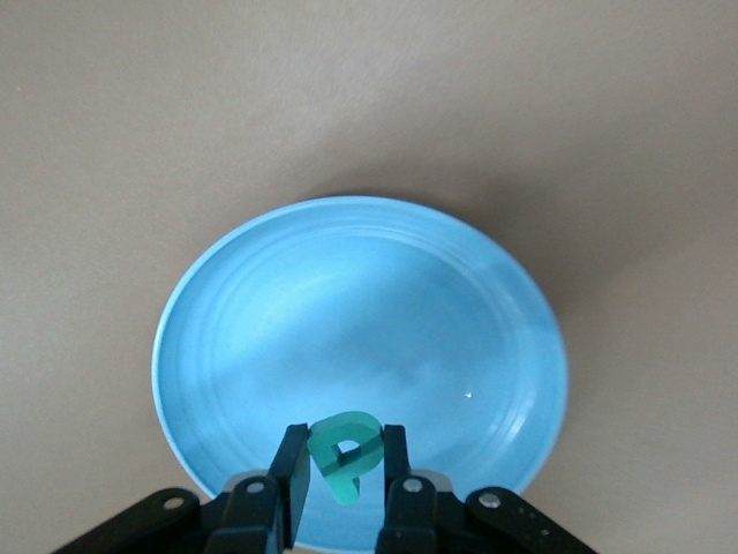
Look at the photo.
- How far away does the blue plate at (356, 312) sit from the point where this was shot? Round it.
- Around 22 cm.
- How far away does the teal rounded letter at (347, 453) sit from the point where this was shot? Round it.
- Around 15 cm.
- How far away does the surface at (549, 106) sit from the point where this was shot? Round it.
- Around 20 cm.
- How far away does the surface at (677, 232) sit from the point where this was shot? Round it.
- Around 21 cm.
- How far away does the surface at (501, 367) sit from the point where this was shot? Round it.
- Around 22 cm.
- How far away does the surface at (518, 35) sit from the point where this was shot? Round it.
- Around 19 cm.
